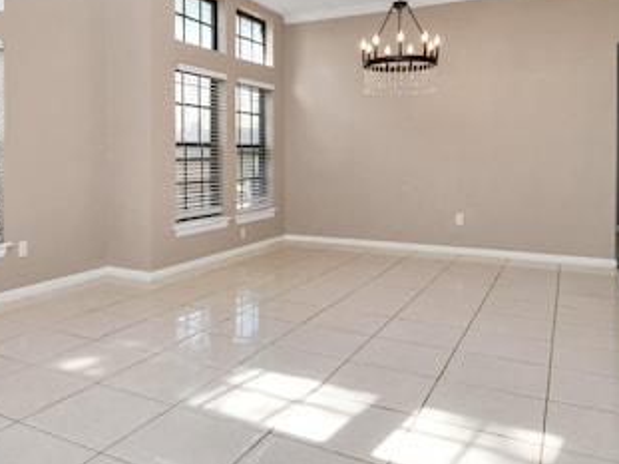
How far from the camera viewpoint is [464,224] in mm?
6603

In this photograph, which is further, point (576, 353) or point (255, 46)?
point (255, 46)

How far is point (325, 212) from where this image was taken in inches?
284

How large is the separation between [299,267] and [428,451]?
356 cm

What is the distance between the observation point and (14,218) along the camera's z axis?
4.16 m

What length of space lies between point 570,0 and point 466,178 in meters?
2.01

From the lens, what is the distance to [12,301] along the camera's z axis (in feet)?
13.7

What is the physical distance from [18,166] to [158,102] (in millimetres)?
1315

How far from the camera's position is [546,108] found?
20.2 feet

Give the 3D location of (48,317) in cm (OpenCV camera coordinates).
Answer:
(-182, 59, 387)

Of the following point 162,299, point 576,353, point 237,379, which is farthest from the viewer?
point 162,299

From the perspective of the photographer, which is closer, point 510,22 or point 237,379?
point 237,379

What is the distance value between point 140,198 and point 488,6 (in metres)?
4.15

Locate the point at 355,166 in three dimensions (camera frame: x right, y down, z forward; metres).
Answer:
(0.50, -0.81, 6.98)

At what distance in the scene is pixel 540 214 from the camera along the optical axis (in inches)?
249

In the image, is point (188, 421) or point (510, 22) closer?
point (188, 421)

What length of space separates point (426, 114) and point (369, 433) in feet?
15.5

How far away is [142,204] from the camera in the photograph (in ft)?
16.2

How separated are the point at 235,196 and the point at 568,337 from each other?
11.6ft

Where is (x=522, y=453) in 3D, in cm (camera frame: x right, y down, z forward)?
(78, 82, 244)

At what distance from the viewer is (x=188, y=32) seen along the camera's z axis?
549 cm

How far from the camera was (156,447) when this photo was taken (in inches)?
89.7

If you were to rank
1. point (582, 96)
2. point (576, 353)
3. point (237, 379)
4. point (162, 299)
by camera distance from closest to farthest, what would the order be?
1. point (237, 379)
2. point (576, 353)
3. point (162, 299)
4. point (582, 96)
